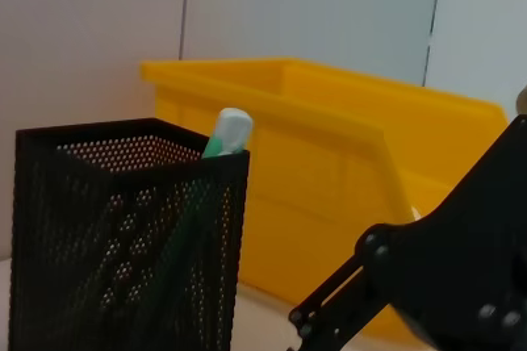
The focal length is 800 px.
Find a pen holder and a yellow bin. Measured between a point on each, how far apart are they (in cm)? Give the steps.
Pen holder: pixel (128, 222), depth ~ 31.5 cm
Yellow bin: pixel (352, 150), depth ~ 41.3 cm
Offset in the image plane ~ 8.9 cm
Depth offset = 41.3 - 31.5 = 9.8 cm
Straight-line distance = sqrt(offset in the image plane**2 + depth offset**2) = sqrt(8.9**2 + 9.8**2) = 13.2 cm
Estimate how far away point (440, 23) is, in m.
0.91
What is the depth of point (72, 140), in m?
0.36
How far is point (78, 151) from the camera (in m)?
0.37
